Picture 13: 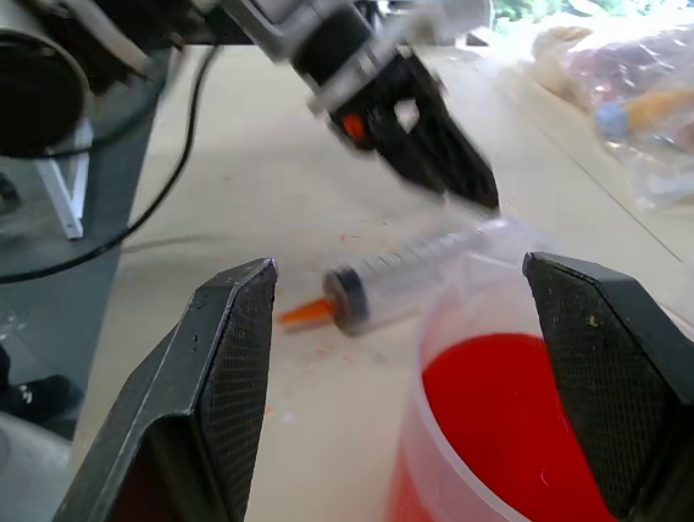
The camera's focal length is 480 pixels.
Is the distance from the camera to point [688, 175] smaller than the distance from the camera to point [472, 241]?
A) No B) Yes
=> A
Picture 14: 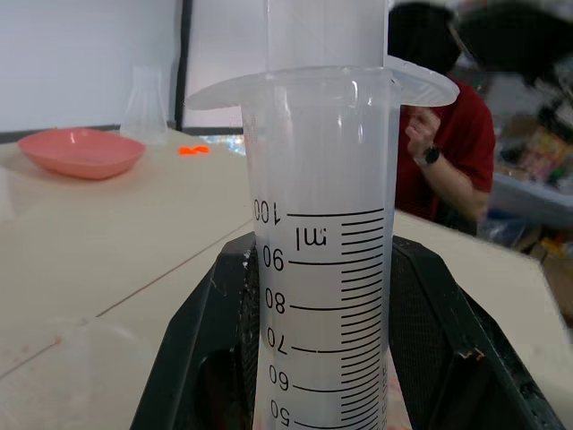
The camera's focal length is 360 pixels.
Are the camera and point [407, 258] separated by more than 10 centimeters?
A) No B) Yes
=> A
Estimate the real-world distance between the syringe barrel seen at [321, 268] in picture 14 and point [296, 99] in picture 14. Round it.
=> 4 centimeters
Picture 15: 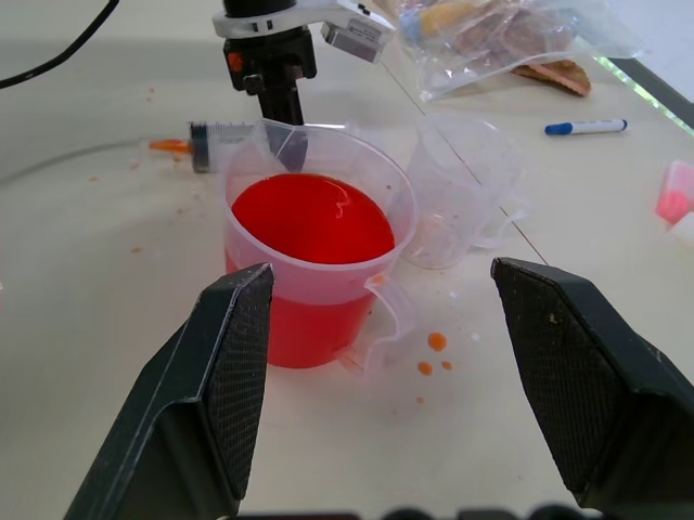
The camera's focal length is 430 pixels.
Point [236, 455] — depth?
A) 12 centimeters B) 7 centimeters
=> B
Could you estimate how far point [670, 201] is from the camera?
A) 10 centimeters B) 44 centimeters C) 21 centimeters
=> B
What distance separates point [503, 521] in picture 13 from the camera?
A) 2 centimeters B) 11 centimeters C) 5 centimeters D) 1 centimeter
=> B
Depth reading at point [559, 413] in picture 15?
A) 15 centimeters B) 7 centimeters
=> B
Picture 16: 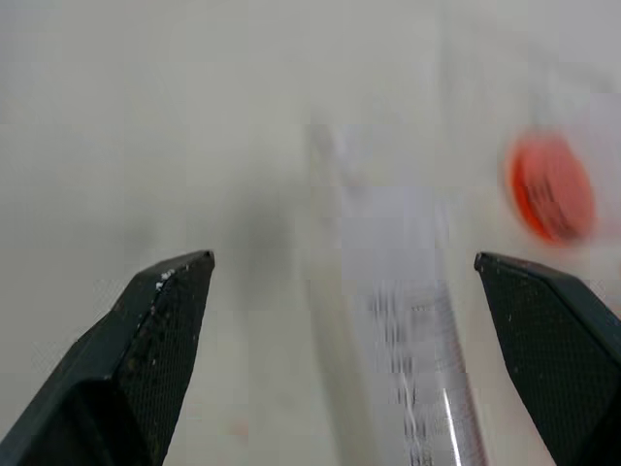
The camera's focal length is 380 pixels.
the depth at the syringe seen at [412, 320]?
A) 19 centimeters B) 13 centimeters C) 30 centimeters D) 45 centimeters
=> B
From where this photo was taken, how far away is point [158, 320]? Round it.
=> 7 centimeters
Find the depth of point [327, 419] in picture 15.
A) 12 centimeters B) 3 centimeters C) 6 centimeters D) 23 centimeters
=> D
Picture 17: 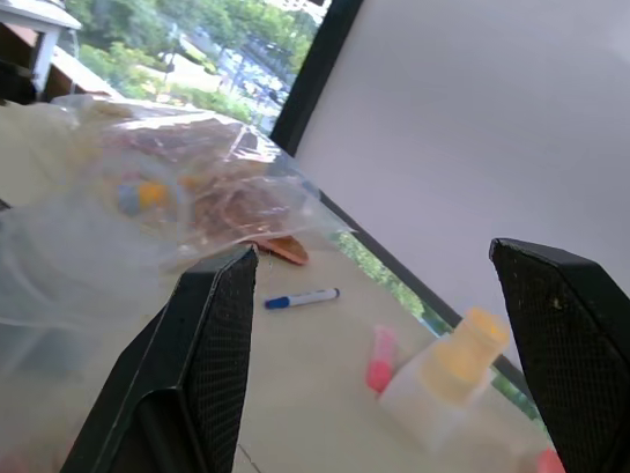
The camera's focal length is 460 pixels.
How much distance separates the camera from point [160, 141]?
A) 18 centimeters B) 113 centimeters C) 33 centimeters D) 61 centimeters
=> D
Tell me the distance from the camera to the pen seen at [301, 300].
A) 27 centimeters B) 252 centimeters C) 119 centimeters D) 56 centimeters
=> D
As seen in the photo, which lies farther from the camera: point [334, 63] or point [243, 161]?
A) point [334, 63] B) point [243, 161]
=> A
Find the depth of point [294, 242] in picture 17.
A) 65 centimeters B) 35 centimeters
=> A
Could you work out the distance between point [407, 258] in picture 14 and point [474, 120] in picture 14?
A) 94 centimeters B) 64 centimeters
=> A
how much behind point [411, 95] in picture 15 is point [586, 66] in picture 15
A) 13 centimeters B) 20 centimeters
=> A
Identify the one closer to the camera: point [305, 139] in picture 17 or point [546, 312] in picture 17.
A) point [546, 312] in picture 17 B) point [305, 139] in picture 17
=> A
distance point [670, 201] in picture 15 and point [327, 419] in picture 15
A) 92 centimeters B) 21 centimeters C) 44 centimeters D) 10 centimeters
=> C
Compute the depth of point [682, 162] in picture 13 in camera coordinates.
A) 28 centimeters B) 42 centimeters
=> B
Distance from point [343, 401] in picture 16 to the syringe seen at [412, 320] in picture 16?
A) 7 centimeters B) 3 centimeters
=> B
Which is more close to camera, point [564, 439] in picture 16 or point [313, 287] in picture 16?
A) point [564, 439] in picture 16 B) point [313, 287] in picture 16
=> A
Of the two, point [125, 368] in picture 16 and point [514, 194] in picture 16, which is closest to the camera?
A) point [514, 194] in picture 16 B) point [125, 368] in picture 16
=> B
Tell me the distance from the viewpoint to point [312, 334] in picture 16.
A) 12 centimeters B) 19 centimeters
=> A
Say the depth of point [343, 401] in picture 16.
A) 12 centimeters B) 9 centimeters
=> A
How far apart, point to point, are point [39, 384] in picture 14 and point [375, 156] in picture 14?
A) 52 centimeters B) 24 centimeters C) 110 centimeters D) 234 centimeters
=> B
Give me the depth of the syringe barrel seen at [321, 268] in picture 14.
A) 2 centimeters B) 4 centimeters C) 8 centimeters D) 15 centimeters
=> C
